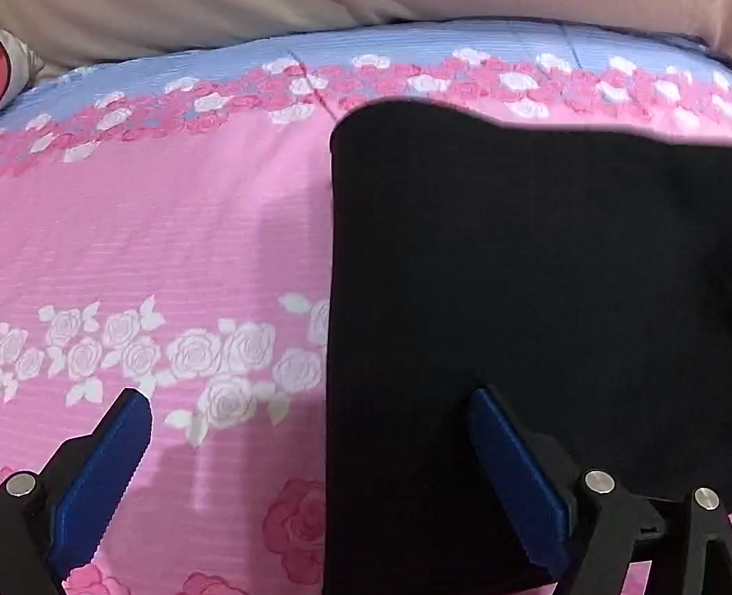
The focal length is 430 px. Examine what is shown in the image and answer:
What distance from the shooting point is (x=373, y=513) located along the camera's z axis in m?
0.12

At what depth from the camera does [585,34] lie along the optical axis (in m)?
0.42

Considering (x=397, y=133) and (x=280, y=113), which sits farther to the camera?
(x=280, y=113)

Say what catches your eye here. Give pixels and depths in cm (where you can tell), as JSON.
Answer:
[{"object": "pink rose bedspread", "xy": [140, 255], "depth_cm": 23.5}, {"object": "black pants", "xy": [517, 311]}]

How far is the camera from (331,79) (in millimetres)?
372

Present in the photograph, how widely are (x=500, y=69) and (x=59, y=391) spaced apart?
0.45m

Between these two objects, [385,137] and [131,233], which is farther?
[131,233]

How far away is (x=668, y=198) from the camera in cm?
18.5

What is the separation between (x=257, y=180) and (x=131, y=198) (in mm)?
96

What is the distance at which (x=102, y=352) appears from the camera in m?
0.19

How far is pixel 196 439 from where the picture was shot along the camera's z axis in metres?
0.17

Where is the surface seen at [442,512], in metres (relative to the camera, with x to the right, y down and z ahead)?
(0.024, 0.063, 0.115)

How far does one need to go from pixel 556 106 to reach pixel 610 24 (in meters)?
0.25

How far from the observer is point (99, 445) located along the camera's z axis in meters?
0.08

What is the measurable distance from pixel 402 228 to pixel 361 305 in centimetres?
3.9

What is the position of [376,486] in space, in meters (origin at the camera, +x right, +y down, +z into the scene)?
(0.004, 0.056, 0.120)

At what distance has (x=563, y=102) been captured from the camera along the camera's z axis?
33.9cm

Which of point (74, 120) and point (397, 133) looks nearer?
point (397, 133)
